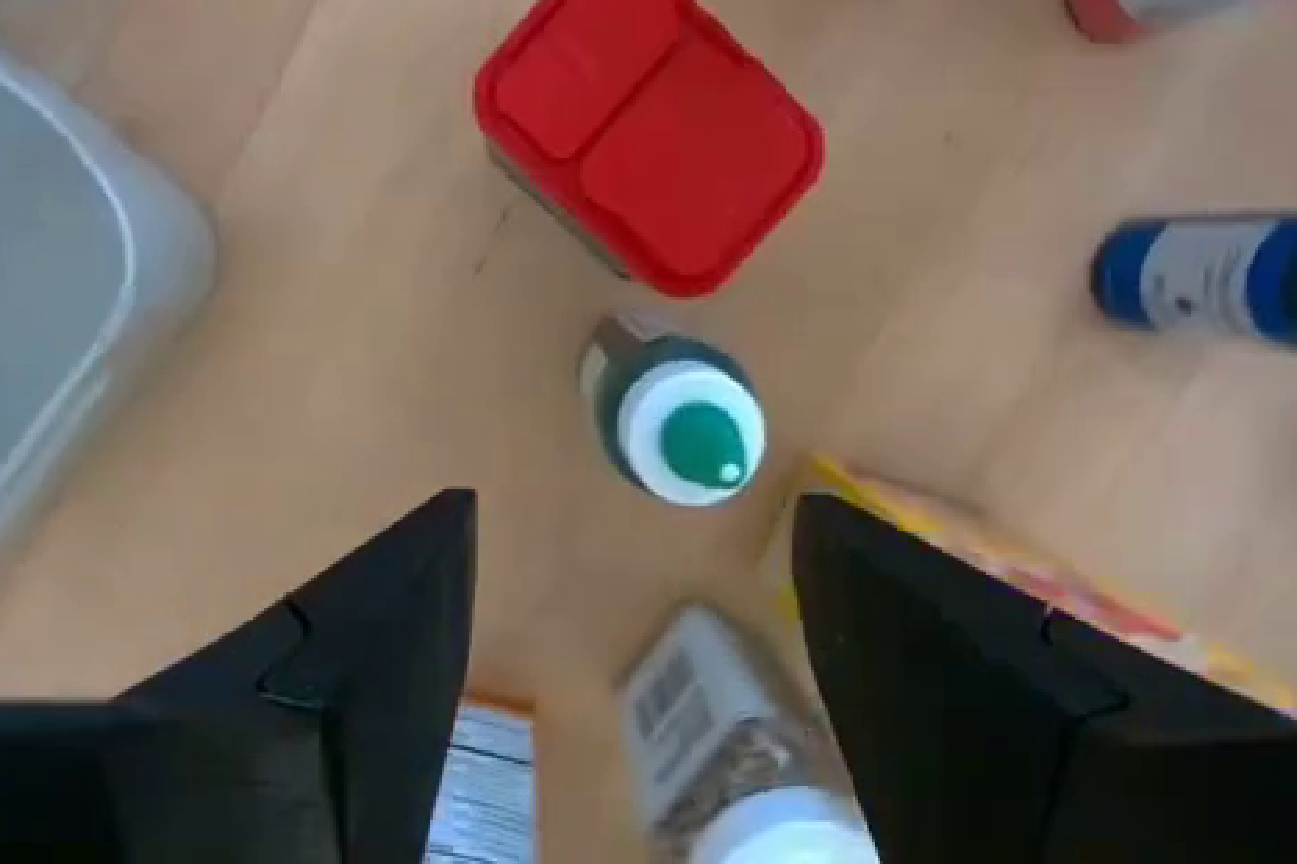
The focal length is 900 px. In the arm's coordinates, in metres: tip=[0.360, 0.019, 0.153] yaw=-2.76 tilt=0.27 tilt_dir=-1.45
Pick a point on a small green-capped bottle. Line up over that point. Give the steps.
Small green-capped bottle: at (687, 429)
Where the gripper would land: (549, 388)
Error right in the picture ≈ 0.020 m
Error up in the picture ≈ 0.003 m
Picture right, in the arm's axes = (cos(yaw), sin(yaw)) = (cos(-2.76), sin(-2.76)) = (-0.928, -0.372)
Picture up, in the arm's axes = (-sin(yaw), cos(yaw)) = (0.372, -0.928)
Move = error right × picture right + error up × picture up = 0.020 × (-0.928, -0.372) + 0.003 × (0.372, -0.928) = (-0.017, -0.010) m
Goal = tip + move = (0.360, 0.019) + (-0.017, -0.010) = (0.343, 0.009) m
Distance to move = √((-0.017)² + (-0.010)²) = 0.01972 m
Lined up already (within 0.02 m)? 0.01972 < 0.02, so yes
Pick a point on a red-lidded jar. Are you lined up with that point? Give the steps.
Red-lidded jar: at (645, 115)
Where the gripper would land: (549, 388)
Error right in the picture ≈ 0.015 m
Error up in the picture ≈ 0.064 m
Picture right, in the arm's axes = (cos(yaw), sin(yaw)) = (cos(-2.76), sin(-2.76)) = (-0.928, -0.372)
Picture up, in the arm's axes = (-sin(yaw), cos(yaw)) = (0.372, -0.928)
Move = error right × picture right + error up × picture up = 0.015 × (-0.928, -0.372) + 0.064 × (0.372, -0.928) = (0.010, -0.065) m
Goal = tip + move = (0.360, 0.019) + (0.010, -0.065) = (0.370, -0.046) m
Distance to move = √(0.010² + (-0.065)²) = 0.066 m
Lined up (within 0.02 m)? 0.066 ≥ 0.02, so no
